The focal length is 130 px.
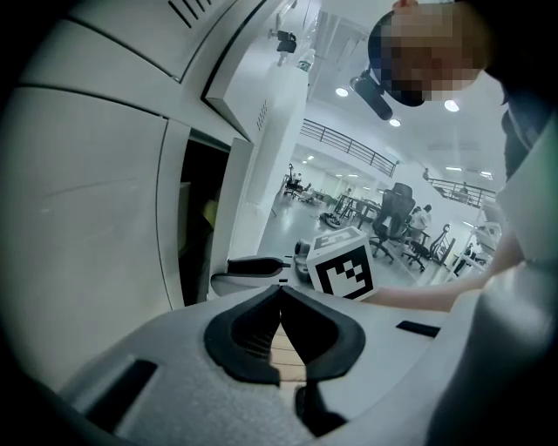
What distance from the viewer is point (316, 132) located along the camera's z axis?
5072 millimetres

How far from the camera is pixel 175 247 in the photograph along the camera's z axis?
0.434 ft

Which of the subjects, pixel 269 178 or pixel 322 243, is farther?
pixel 269 178

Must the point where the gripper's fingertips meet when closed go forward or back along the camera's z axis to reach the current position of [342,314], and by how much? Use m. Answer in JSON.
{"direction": "back", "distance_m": 0.051}

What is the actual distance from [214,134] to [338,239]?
19.4 centimetres

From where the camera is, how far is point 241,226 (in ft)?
1.452

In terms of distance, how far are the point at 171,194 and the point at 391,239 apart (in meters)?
2.366

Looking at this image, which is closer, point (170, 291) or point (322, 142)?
point (170, 291)

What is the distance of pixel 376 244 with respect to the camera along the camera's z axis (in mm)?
2018

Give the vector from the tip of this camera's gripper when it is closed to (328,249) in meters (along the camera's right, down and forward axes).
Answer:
(0.038, -0.027, 0.007)

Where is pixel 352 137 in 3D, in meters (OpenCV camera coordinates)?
(3.283, -3.763, 4.810)

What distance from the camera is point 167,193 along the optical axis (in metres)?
0.100

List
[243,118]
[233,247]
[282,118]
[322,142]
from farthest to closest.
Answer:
[322,142] → [233,247] → [282,118] → [243,118]

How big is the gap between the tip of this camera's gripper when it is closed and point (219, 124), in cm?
19.8

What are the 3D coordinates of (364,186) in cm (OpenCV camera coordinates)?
(400.9, -162.6, 545.9)

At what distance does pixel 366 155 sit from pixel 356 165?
745mm

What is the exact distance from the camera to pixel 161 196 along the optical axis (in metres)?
0.093

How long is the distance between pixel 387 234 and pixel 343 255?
86.70 inches

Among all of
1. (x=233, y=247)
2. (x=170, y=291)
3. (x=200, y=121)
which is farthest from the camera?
(x=233, y=247)

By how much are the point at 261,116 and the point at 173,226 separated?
301 mm

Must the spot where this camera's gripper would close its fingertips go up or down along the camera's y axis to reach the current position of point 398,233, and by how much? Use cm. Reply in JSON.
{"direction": "down", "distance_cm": 13.7}

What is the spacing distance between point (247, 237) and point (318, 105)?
22.050 ft

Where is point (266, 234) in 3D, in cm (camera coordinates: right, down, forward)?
(-16.6, 17.8, 168.8)

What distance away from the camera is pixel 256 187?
41.7 cm

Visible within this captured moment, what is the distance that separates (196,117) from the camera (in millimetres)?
95

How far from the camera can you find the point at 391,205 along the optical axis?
1634 millimetres
